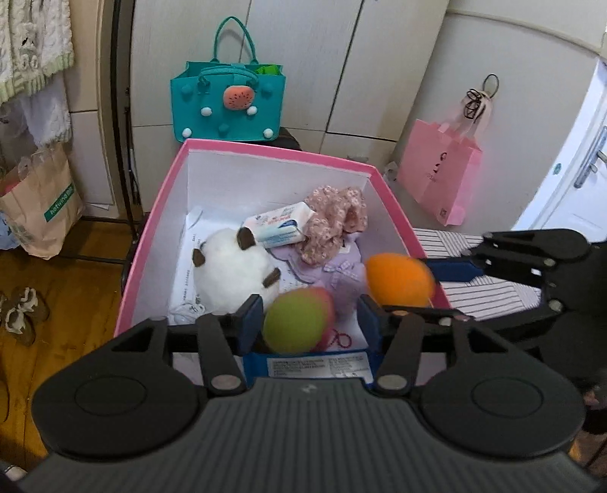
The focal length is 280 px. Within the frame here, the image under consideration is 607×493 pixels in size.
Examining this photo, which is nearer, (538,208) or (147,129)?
(538,208)

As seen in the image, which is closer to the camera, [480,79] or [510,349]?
[510,349]

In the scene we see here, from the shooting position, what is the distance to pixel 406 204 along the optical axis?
1.105 meters

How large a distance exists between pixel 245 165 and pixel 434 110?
955 millimetres

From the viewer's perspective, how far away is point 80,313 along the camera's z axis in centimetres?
76.4

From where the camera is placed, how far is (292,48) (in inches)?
30.20

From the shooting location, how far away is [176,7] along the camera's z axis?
0.557 meters

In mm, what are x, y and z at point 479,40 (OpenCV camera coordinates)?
(595, -673, 667)

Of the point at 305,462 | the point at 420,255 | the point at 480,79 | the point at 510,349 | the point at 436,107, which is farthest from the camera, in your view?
the point at 436,107

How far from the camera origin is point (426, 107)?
0.990m

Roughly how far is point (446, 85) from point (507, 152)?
397 mm

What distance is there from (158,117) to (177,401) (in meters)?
0.970

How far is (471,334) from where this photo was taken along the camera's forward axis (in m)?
0.083

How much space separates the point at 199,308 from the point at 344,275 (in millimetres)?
144

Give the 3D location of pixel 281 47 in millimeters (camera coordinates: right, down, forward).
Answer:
(-82, -592, 757)

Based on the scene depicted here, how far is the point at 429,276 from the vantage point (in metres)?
0.171

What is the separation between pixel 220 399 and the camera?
0.051 meters

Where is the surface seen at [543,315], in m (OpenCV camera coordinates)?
(0.119, 0.041, 0.101)

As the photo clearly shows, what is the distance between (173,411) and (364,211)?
0.239m

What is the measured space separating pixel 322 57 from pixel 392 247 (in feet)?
2.689

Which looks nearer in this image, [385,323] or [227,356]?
[227,356]

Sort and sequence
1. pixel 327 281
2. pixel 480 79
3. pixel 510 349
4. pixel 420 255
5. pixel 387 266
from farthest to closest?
pixel 480 79 → pixel 327 281 → pixel 420 255 → pixel 387 266 → pixel 510 349

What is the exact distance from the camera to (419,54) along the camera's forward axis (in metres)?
0.868
